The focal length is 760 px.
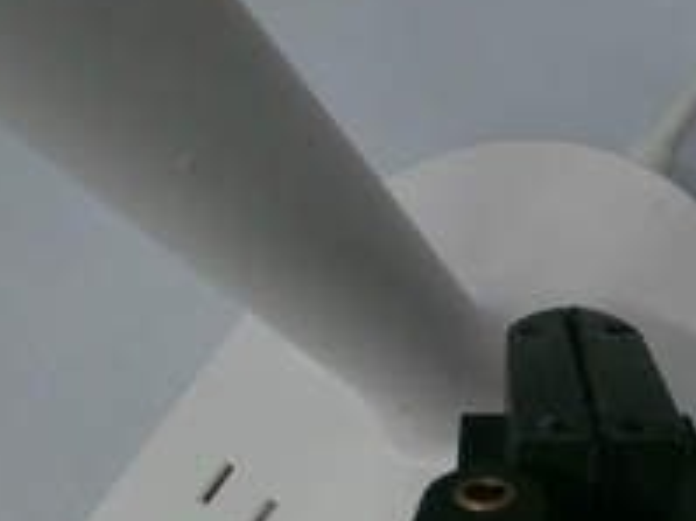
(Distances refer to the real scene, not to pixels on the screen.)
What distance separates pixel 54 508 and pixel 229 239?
0.150 m

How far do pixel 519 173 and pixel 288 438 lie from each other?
0.062 meters

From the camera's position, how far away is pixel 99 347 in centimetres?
22.1

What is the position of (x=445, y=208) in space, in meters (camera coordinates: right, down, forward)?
(0.019, -0.010, 0.141)

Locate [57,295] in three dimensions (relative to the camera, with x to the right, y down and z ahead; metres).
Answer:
(-0.084, 0.011, 0.243)

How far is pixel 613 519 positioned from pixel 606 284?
5.5cm

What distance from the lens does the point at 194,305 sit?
8.26 inches

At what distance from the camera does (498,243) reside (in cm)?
13.1

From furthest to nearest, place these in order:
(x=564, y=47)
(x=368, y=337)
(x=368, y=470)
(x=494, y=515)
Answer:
1. (x=564, y=47)
2. (x=368, y=470)
3. (x=368, y=337)
4. (x=494, y=515)

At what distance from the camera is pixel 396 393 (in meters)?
0.104

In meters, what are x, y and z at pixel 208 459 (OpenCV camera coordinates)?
(-0.024, 0.036, 0.140)

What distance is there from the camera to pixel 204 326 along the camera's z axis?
8.02 inches

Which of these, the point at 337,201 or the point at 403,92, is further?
the point at 403,92

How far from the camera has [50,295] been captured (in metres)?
0.245

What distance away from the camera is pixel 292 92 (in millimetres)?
75

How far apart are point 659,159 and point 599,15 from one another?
60 millimetres

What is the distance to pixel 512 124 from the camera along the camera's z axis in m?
0.184

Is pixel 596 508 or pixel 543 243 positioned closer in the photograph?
pixel 596 508

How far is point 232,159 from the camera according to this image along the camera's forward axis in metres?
0.070

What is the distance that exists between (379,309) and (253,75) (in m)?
0.032

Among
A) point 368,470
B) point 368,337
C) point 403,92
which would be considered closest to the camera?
point 368,337

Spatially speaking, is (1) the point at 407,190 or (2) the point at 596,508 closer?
(2) the point at 596,508

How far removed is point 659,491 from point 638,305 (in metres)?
0.050
